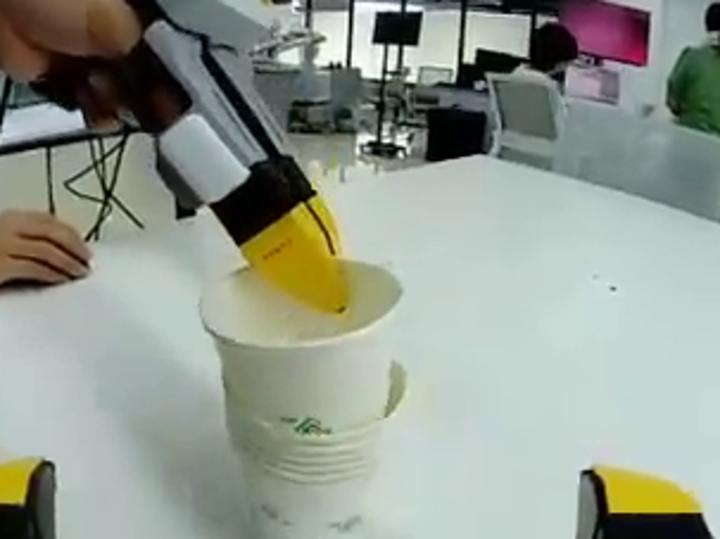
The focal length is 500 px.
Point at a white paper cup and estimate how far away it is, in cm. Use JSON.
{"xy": [302, 366], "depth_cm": 14.8}
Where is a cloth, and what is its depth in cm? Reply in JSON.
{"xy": [716, 96], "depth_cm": 164.7}
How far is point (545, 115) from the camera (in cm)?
202.5
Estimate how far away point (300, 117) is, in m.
4.957
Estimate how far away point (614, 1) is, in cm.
368.4
